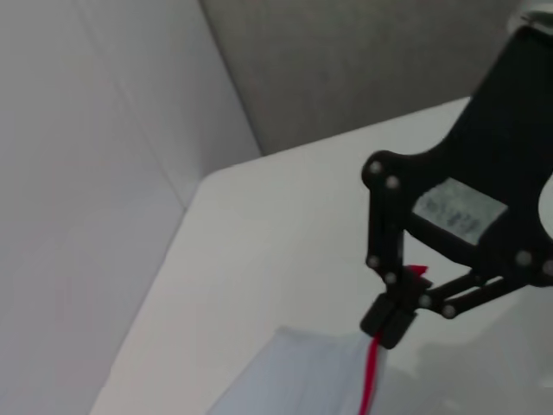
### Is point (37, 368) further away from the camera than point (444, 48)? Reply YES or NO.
NO

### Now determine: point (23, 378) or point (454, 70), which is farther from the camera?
point (454, 70)

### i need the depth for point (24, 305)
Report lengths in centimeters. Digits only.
28.9

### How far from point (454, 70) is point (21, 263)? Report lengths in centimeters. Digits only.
45.1

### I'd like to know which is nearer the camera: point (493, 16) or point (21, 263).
point (21, 263)

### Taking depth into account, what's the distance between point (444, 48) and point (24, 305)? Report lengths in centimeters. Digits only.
44.9

